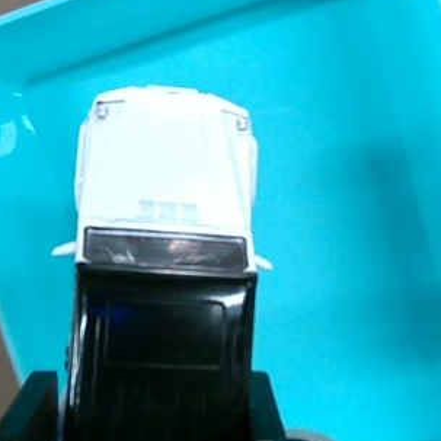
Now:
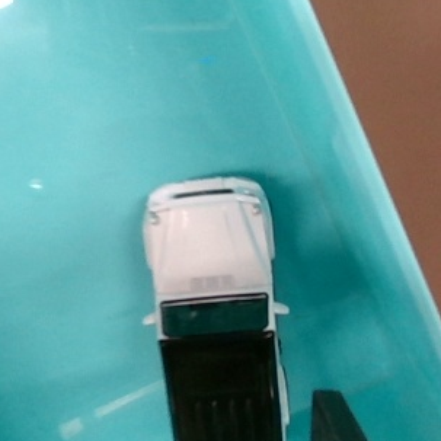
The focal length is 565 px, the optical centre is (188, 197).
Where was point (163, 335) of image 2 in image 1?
moved
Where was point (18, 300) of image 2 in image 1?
hidden
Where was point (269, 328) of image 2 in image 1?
moved
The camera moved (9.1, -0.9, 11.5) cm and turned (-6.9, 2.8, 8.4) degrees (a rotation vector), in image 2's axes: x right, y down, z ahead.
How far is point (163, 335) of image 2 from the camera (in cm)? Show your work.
Same point in image 1: it moved, so can't triangulate
Depth by eye ~ 20.9 cm
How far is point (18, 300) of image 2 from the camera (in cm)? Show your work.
Same point in image 1: hidden, so can't triangulate
Depth by eye ~ 26.5 cm
